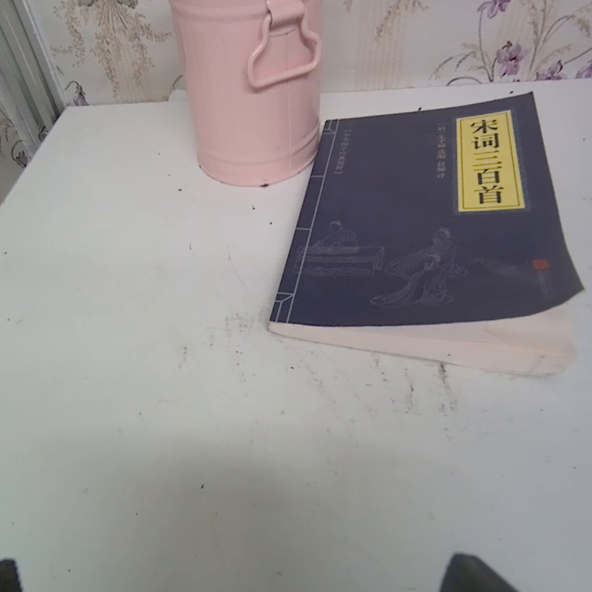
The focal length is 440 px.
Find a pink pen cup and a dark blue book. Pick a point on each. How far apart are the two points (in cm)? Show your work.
Pink pen cup: pixel (247, 18), depth ~ 24.0 cm
Dark blue book: pixel (427, 268), depth ~ 22.6 cm
Offset across the image ~ 15.8 cm
Depth offset = 24.0 - 22.6 = 1.4 cm
Distance = sqrt(offset across the image**2 + depth offset**2) = sqrt(15.8**2 + 1.4**2) = 15.9 cm
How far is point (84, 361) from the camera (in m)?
0.241
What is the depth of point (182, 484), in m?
0.192
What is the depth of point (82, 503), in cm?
19.4
